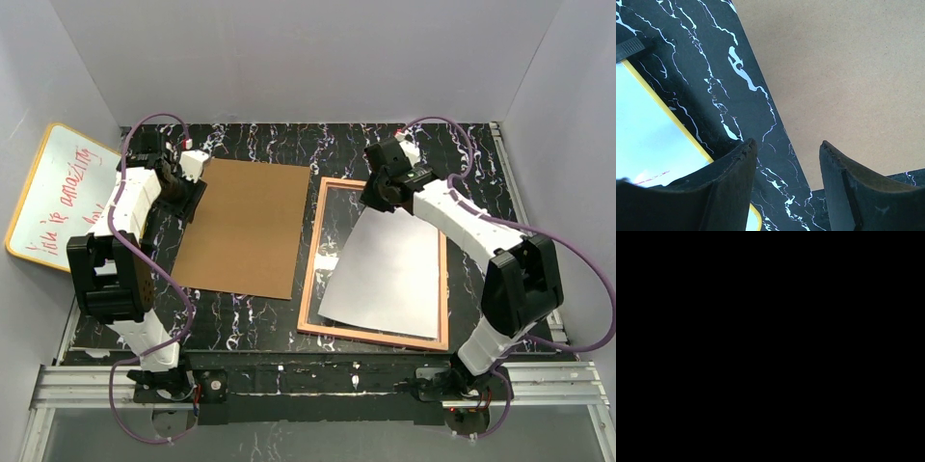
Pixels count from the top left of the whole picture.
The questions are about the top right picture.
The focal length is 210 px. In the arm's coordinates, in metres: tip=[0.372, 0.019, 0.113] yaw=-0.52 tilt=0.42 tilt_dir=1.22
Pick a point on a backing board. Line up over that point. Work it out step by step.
Backing board: pixel (879, 72)
Going straight down, the gripper lands at: (793, 97)
Error right in the picture ≈ 0.086 m
Error up in the picture ≈ 0.031 m
Picture right, in the arm's axes = (cos(yaw), sin(yaw)) = (cos(-0.52), sin(-0.52)) = (0.868, -0.497)
Picture up, in the arm's axes = (-sin(yaw), cos(yaw)) = (0.497, 0.868)
Move = error right · picture right + error up · picture up = 0.086 · (0.868, -0.497) + 0.031 · (0.497, 0.868) = (0.090, -0.016) m
New position = tip + move = (0.372, 0.019) + (0.090, -0.016) = (0.462, 0.003) m
Distance to move = √(0.090² + (-0.016)²) = 0.091 m
Lined up to begin with (within 0.02 m)? 0.091 ≥ 0.02, so no
